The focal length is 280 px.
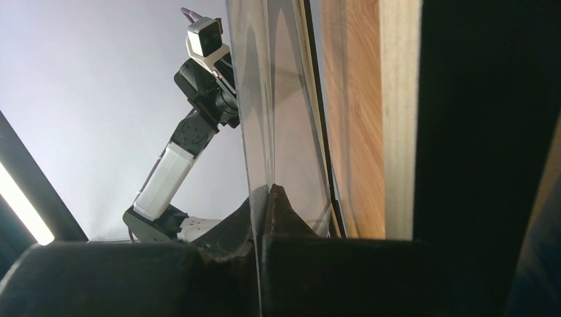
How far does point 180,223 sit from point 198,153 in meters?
0.17

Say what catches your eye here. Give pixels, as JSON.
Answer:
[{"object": "pane", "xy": [278, 100]}]

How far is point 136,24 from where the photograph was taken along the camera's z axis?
0.70 meters

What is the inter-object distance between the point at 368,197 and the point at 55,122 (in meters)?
0.94

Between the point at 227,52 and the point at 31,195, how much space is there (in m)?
2.19

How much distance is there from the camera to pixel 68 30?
0.71m

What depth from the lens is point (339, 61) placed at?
387mm

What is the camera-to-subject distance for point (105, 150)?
87.8 centimetres

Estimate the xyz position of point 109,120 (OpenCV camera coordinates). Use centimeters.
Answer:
(-49.4, -10.7, 82.7)

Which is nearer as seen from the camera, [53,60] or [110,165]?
[53,60]

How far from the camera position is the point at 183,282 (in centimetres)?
3.5

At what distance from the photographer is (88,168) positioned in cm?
91.2

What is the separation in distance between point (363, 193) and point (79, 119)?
86.5cm

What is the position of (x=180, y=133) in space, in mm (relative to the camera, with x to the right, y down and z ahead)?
(-173, -41, 504)

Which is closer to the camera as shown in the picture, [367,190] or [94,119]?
[367,190]

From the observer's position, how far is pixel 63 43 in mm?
725

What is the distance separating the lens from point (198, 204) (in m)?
0.95

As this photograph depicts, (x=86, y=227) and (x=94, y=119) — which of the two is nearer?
(x=94, y=119)
